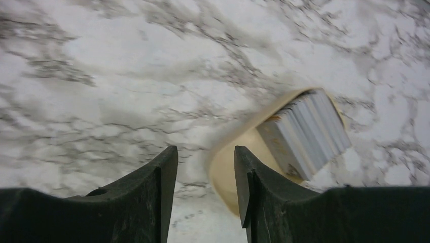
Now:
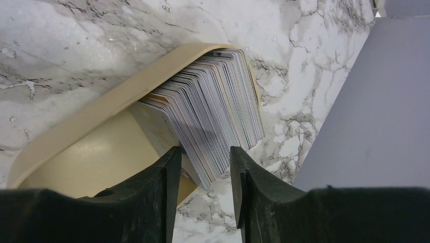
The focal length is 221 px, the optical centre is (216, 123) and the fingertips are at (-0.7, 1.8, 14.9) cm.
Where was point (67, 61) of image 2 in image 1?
[230, 106]
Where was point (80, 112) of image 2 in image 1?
[235, 130]
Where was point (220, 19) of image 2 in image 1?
[308, 75]
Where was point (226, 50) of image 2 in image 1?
[313, 89]
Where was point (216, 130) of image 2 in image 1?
[312, 136]
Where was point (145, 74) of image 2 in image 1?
[267, 108]
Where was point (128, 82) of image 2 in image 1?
[258, 114]
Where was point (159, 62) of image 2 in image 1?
[273, 103]
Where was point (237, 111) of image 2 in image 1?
[324, 124]
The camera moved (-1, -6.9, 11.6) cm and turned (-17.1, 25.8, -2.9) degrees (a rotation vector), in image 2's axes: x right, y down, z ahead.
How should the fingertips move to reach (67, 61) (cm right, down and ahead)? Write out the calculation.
Same point in image 1: (230, 106)
Lens distortion: small
With the camera's turn undone = (230, 106) rotated by (17.1, -25.8, 2.9) degrees = (125, 28)
Disparity in x = 125 - 67 = 58 px
Pixels from centre = 125 - 216 = -91 px
Depth = (focal length · move right - pixels from centre · move ahead) / disparity = (221 · (-1) - (-91) · 11.6) / 58 = (-221 - (-1055.6)) / 58 = 834.6 / 58 = 14.4 cm
Right of the camera = (x - centre x) · depth / focal length = (67 - 216) · 14.4 / 221 = -9.7 cm
Down from the camera = (y - centre y) · depth / focal length = (61 - 123) · 14.4 / 221 = -4.0 cm
From the fingertips = (right, down, depth) - fingertips = (-9.7, -4.0, 14.4) - (-0.7, 1.8, 14.9) = (-9.0, -5.8, -0.5) cm
Is that point where the fingertips would close? no
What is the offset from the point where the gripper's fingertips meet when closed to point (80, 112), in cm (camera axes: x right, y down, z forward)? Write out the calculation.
Same point in image 1: (235, 130)
Lens distortion: small
With the camera's turn undone = (235, 130) rotated by (17.1, -25.8, 2.9) degrees = (131, 58)
Disparity in y = 58 - 112 = -54 px
Pixels from centre = 58 - 123 = -65 px
Depth = (focal length · move down - pixels from centre · move ahead) / disparity = (221 · (-6.9) - (-65) · 11.6) / (-54) = (-1524.9 - (-754)) / (-54) = -770.9 / (-54) = 14.3 cm
Right of the camera = (x - centre x) · depth / focal length = (80 - 216) · 14.3 / 221 = -8.8 cm
Down from the camera = (y - centre y) · depth / focal length = (112 - 123) · 14.3 / 221 = -0.7 cm
From the fingertips = (right, down, depth) - fingertips = (-8.8, -0.7, 14.3) - (-0.7, 1.8, 14.9) = (-8.1, -2.5, -0.6) cm
Is that point where the fingertips would close? no
